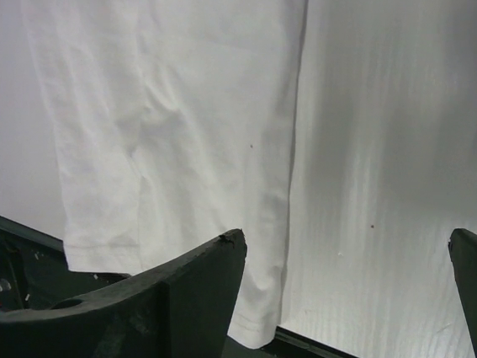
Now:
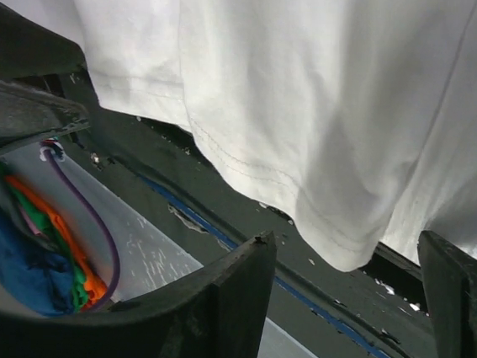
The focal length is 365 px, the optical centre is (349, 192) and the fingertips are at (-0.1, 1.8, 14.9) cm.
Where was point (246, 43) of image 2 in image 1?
[179, 212]
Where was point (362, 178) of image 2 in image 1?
[252, 277]
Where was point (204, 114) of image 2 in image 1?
[152, 261]
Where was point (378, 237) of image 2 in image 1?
[276, 321]
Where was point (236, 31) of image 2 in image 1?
[173, 205]
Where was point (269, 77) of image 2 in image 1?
[194, 231]
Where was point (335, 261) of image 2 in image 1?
[246, 341]
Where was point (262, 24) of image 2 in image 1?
[188, 195]
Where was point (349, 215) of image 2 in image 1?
[252, 308]
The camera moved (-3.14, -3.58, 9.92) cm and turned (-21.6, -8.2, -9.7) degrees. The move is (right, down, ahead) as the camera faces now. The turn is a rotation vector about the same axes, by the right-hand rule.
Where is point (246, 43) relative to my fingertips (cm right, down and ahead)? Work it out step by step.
Match in image 1: (179, 212)
Lens distortion: small
Without the rotation = (179, 212) rotated by (21.6, 8.2, 9.7) degrees = (241, 48)
Disparity in x = 241 - 246 = -5 px, too small to triangulate
Estimated depth ≈ 13.9 cm
Right of the camera = (x - centre x) * depth / focal length = (246 - 349) * 13.9 / 365 = -3.9 cm
Down from the camera = (y - centre y) * depth / focal length = (43 - 192) * 13.9 / 365 = -5.7 cm
From the fingertips = (right, down, depth) - fingertips = (-3.9, -5.7, 13.9) - (-0.1, 1.8, 14.9) = (-3.8, -7.5, -1.0) cm
Would the fingertips close on that exact spot? no
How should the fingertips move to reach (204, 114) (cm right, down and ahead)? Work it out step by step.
Match in image 1: (152, 261)
Lens distortion: small
Without the rotation = (152, 261) rotated by (21.6, 8.2, 9.7) degrees = (216, 94)
Disparity in y = 94 - 114 = -20 px
Pixels from centre = 94 - 192 = -98 px
Depth = (focal length * move down - pixels from centre * move ahead) / disparity = (365 * (-3.58) - (-98) * 9.92) / (-20) = (-1306.7 - (-972.16)) / (-20) = -334.54 / (-20) = 16.7 cm
Right of the camera = (x - centre x) * depth / focal length = (204 - 349) * 16.7 / 365 = -6.6 cm
Down from the camera = (y - centre y) * depth / focal length = (114 - 192) * 16.7 / 365 = -3.6 cm
From the fingertips = (right, down, depth) - fingertips = (-6.6, -3.6, 16.7) - (-0.1, 1.8, 14.9) = (-6.5, -5.4, 1.8) cm
Would the fingertips close on that exact spot? no
